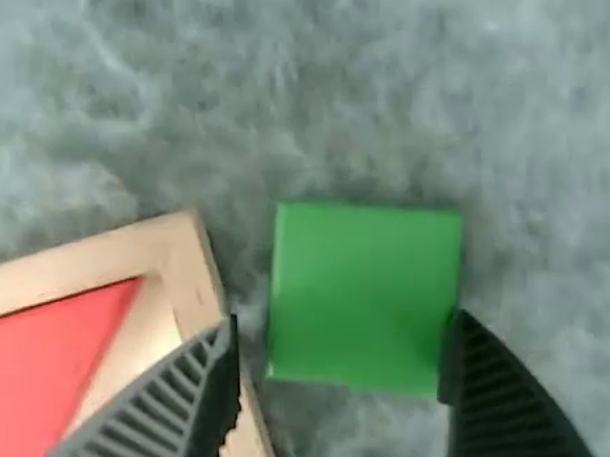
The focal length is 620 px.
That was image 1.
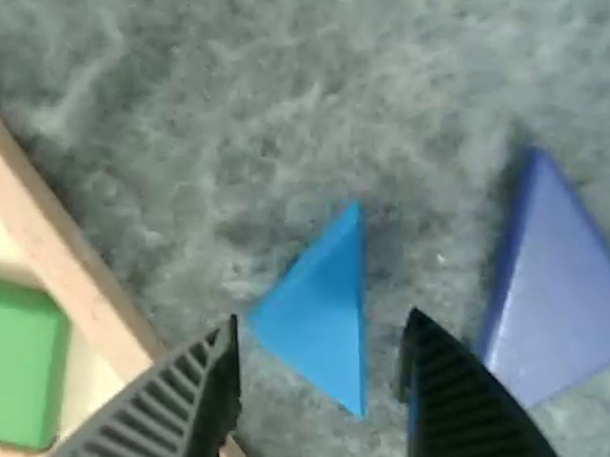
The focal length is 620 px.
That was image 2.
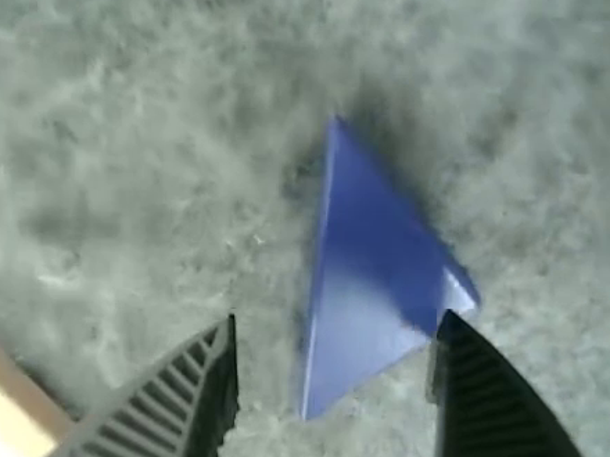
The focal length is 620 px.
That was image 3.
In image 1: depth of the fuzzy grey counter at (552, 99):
123 mm
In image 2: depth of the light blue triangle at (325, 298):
123 mm
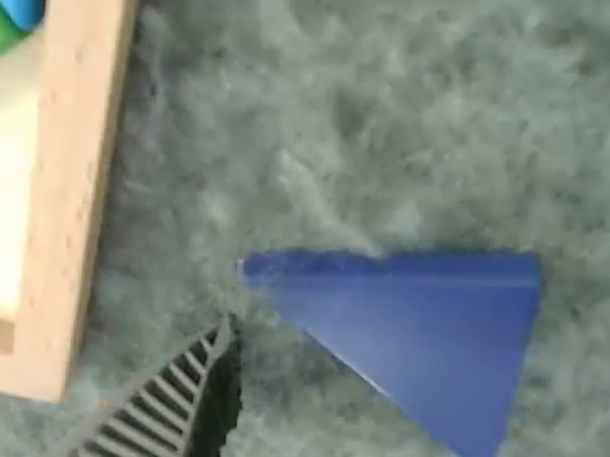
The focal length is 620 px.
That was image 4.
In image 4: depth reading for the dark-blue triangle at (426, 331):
105 mm
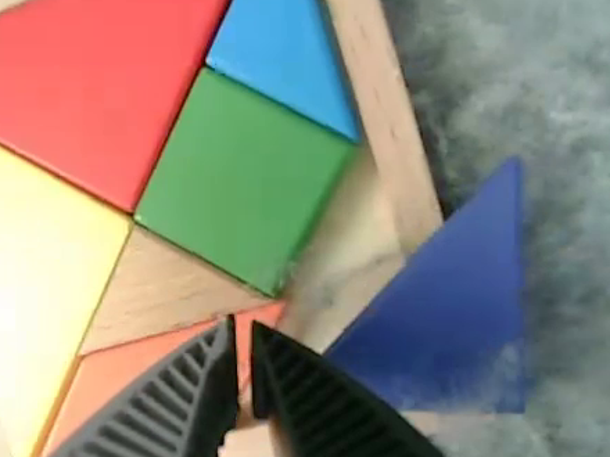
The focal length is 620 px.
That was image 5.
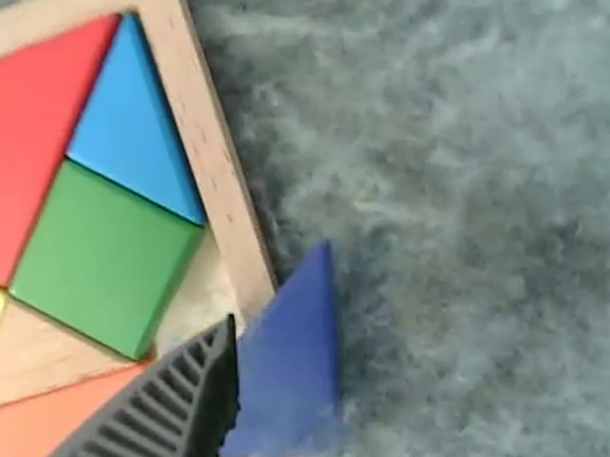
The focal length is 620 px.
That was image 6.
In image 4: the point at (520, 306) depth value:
102 mm
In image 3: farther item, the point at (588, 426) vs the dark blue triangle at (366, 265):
the point at (588, 426)
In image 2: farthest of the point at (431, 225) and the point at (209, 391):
the point at (431, 225)
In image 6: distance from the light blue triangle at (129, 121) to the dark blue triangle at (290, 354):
64 mm
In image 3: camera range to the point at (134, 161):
123 mm
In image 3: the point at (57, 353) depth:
137 mm
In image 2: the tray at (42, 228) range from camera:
126 mm
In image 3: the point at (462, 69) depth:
118 mm
